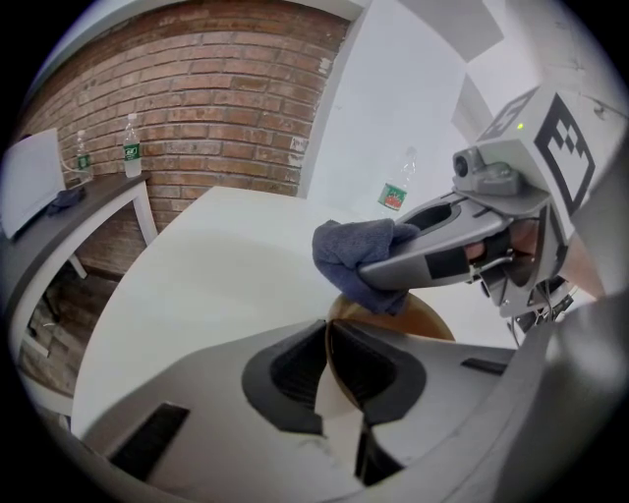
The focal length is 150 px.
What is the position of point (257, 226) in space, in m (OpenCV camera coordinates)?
(-0.106, -0.036, 0.239)

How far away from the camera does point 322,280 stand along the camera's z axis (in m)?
0.188

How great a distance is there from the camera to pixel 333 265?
0.358 feet

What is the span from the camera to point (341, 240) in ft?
0.331

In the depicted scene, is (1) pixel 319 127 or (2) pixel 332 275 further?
(1) pixel 319 127

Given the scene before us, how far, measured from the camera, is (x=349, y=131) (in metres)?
0.317

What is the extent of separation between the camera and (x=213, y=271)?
146 millimetres

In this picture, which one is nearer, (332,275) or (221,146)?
(332,275)

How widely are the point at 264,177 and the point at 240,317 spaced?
51.9cm

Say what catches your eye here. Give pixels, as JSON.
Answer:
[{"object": "grey side desk", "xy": [109, 197]}]

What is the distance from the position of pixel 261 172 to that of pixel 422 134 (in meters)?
0.558

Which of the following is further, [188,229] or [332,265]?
[188,229]

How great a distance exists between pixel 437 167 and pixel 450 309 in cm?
51.5

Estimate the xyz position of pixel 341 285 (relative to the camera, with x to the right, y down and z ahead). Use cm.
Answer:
(1.6, 2.8, 10.5)

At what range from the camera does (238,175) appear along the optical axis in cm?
46.8

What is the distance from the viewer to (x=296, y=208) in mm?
338

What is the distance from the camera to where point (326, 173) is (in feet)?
1.232

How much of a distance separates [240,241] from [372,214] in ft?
1.100
